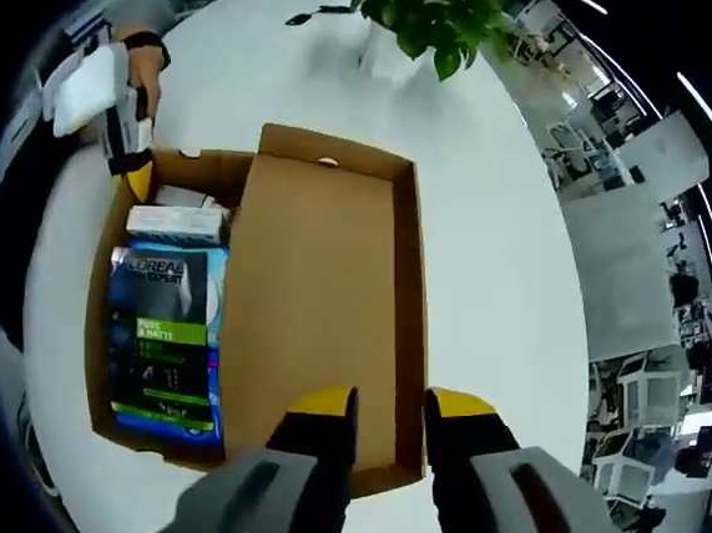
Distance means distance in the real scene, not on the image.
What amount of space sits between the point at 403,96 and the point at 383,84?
54 mm

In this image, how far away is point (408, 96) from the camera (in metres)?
0.485

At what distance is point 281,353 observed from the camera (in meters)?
0.197

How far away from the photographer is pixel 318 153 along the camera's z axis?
0.799 ft

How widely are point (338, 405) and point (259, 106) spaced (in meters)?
0.454

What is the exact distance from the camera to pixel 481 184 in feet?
1.504

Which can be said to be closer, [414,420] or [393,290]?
[414,420]

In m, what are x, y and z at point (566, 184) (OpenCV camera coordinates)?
(2.270, -0.922, 2.092)

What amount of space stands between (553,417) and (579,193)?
116.50 inches

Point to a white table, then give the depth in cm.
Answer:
(486, 217), 43.4 cm

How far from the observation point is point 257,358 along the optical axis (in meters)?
0.189

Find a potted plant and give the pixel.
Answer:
[430, 11]

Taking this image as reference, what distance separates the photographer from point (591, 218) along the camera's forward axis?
50.3cm

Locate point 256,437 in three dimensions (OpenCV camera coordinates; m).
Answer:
(-0.084, 0.136, 0.168)

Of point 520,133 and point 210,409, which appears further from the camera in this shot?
point 520,133

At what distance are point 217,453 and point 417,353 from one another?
20.7cm

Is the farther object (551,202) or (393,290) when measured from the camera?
(551,202)

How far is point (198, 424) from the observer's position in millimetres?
180

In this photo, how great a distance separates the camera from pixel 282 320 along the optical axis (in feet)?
0.672
